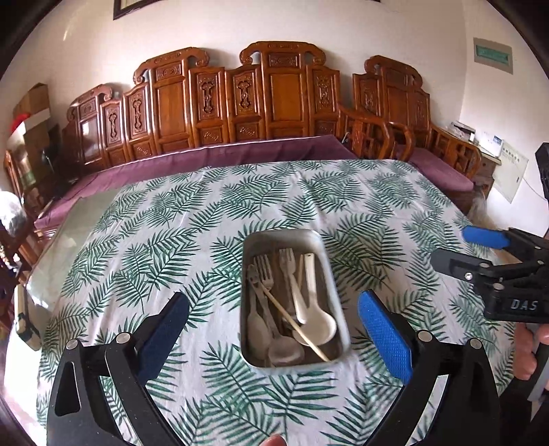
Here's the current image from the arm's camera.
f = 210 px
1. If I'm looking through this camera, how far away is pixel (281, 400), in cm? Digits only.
19.5
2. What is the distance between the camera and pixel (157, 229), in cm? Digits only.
42.9
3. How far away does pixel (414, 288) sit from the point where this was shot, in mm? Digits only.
302
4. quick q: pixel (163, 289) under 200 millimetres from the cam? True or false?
False.
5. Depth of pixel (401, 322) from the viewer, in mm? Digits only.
80
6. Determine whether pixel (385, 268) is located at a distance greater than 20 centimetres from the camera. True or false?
True.
